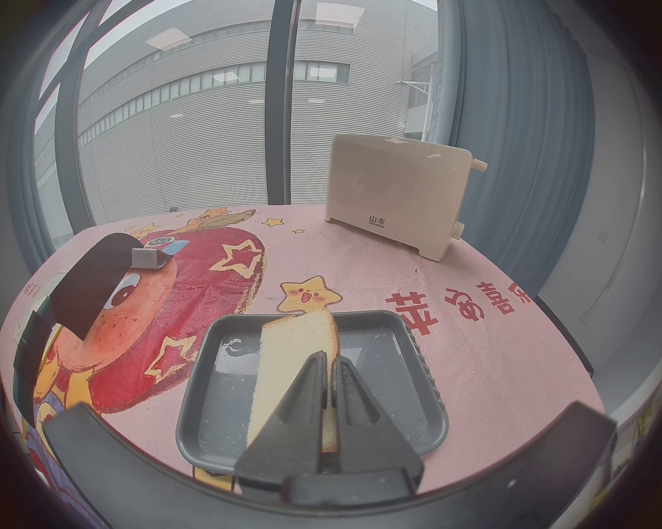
From the viewpoint of this photo, the tray at pixel (408, 406) is 92 millimetres away.
From the viewpoint of this photo, the surface at (477, 285) is 205 millimetres away.
From the viewpoint of this photo, the bread slice at pixel (290, 365) is 90 millimetres away.
From the viewpoint of this photo, the surface at (444, 343) is 135 millimetres away.
From the viewpoint of this photo, the surface at (217, 247) is 240 millimetres away.
